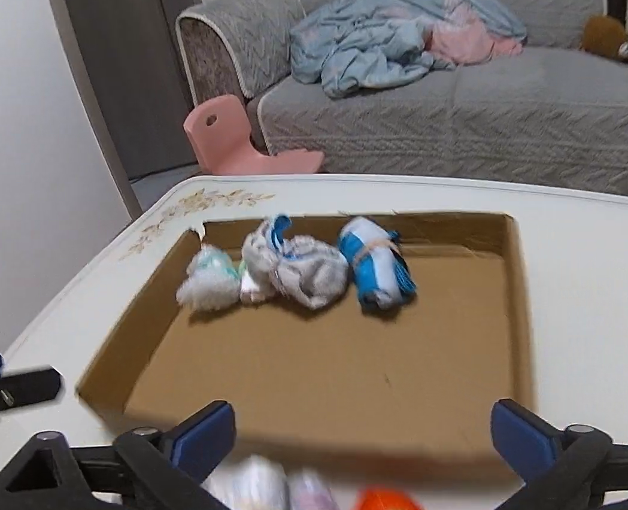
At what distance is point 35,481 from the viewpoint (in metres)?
0.069

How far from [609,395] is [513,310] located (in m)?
0.096

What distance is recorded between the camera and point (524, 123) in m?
1.020

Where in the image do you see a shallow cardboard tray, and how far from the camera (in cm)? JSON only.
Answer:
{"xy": [522, 326], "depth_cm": 26.1}

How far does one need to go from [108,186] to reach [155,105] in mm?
822

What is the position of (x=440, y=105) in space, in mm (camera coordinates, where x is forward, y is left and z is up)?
(1106, -324, 405)

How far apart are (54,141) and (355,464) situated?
1.465 m

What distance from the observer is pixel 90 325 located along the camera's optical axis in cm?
46.5

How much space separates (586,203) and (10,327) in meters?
1.475

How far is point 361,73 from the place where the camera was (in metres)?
1.177

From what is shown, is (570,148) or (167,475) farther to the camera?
(570,148)

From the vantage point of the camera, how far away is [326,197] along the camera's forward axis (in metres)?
0.558

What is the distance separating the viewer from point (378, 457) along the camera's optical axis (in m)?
0.226

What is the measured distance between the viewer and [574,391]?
0.261m

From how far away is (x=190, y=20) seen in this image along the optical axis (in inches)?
48.93

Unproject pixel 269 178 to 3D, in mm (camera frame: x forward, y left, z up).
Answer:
(649, 67, 113)

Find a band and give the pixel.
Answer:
(373,245)

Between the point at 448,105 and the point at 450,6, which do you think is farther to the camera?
the point at 450,6

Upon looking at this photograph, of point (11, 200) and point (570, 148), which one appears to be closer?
point (570, 148)
